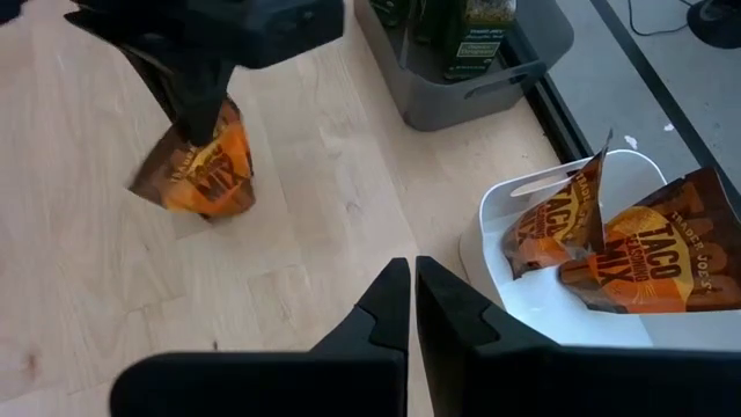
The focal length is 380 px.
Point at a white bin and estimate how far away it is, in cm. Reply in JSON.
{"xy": [538, 301], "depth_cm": 30.3}
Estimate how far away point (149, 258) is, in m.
0.30
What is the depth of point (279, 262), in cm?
30.5
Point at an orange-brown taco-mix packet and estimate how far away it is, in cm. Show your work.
Position in the image: (665, 270)
Endpoints: (650, 196), (650, 312)
Size in pixels = 312 - 196 = 116 px
True size ≈ 7.6 cm
Depth = focal length × true size / size in pixels = 380 × 7.6 / 116 = 24.9 cm
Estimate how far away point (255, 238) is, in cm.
31.0
